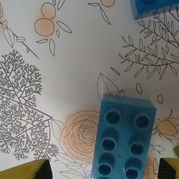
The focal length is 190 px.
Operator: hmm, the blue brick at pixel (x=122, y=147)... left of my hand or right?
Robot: Right.
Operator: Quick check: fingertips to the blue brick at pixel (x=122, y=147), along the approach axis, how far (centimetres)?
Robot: Roughly 1.6 cm.
